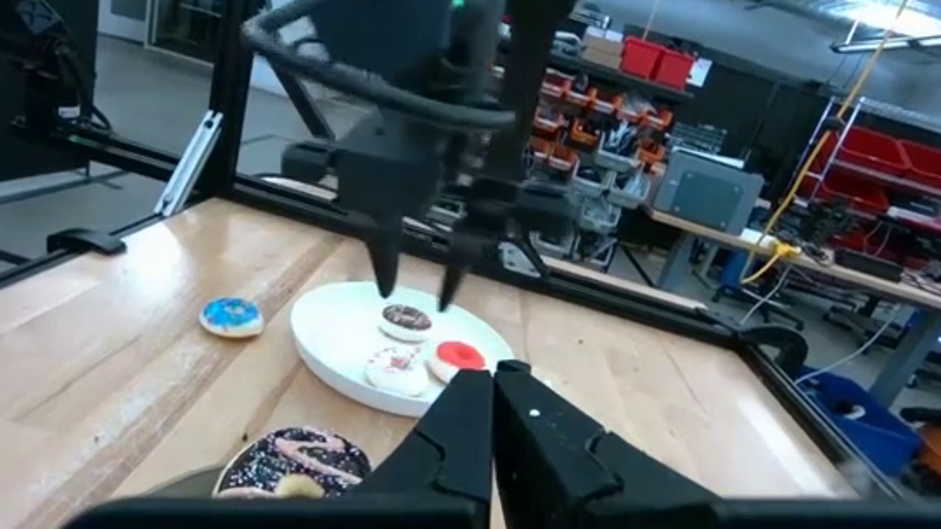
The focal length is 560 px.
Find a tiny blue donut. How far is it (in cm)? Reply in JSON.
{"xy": [230, 317], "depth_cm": 44.5}
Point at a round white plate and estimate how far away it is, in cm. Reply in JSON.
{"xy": [338, 310], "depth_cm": 49.2}
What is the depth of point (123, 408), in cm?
33.4
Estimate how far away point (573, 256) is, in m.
2.240
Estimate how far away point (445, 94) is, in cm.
28.6
